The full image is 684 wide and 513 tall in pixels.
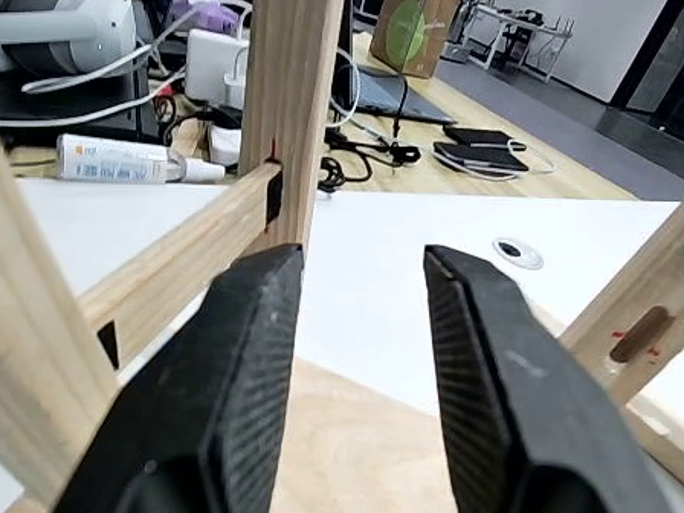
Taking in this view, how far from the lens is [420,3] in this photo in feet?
3.806

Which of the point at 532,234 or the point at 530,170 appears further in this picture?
the point at 530,170

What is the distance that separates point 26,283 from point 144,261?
0.063 m

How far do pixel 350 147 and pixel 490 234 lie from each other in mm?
243

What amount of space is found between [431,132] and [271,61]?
2.253 ft

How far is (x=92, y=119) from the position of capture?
0.470m

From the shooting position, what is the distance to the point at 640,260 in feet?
0.648

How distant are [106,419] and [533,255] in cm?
52.1

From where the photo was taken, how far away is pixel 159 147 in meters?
0.431

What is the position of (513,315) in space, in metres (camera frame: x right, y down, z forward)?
(0.026, 0.009, 0.068)

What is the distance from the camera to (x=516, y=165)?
2.492ft

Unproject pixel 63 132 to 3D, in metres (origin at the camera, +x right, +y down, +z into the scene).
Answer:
(-0.264, -0.118, 0.453)

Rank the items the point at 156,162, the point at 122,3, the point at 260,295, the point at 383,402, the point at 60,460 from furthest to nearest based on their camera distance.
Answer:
the point at 122,3 > the point at 156,162 > the point at 383,402 > the point at 60,460 > the point at 260,295

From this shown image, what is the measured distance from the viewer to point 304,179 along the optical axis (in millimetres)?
216

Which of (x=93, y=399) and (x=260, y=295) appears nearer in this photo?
(x=260, y=295)

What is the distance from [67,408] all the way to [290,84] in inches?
6.10

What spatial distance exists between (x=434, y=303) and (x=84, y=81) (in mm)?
531

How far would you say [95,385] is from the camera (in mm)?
100

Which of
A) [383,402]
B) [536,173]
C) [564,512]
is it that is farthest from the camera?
[536,173]

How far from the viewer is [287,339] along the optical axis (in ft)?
0.276

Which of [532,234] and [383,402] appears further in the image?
[532,234]

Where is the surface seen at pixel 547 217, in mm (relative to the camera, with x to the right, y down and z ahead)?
(285, -54, 625)

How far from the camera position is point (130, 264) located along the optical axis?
0.139 meters
